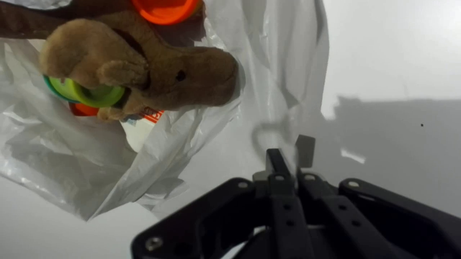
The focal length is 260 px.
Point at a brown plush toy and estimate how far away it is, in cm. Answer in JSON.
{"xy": [202, 77], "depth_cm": 18.0}
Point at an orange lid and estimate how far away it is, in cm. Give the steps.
Location: (166, 13)
Opposite edges: (138, 12), (196, 12)
Size in pixels = 196 - 138 = 58 px
True size ≈ 3.8 cm
Depth = focal length × true size / size in pixels = 260 × 3.8 / 58 = 17.0 cm
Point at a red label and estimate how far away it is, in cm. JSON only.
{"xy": [153, 116], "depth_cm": 23.2}
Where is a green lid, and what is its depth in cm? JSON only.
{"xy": [99, 96], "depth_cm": 19.1}
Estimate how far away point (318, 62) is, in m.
0.203
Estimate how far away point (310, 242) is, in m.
0.078
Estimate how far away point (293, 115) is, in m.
0.200
